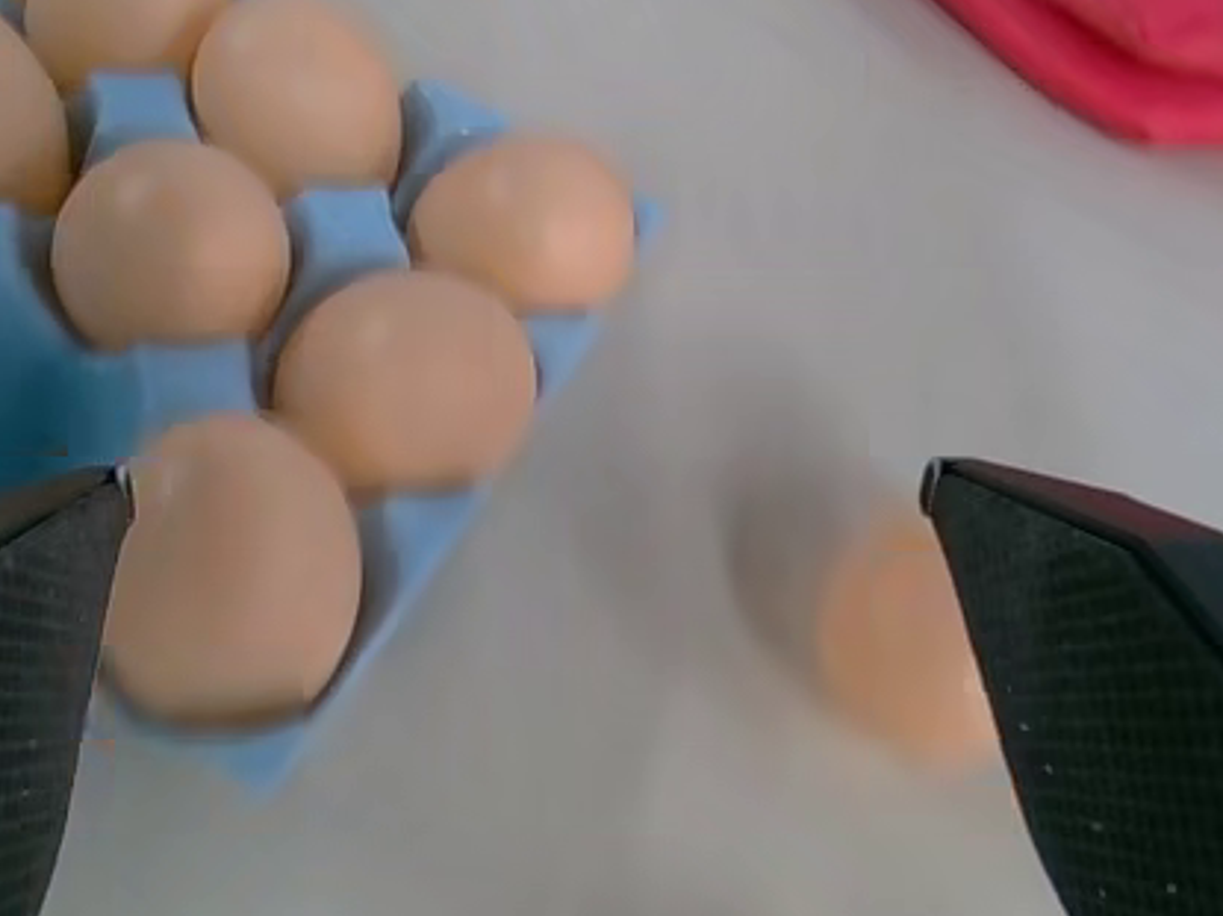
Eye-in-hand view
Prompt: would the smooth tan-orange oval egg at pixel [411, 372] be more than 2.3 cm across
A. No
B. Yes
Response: B. Yes

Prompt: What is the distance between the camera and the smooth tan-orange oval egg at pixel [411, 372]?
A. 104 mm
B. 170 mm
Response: B. 170 mm

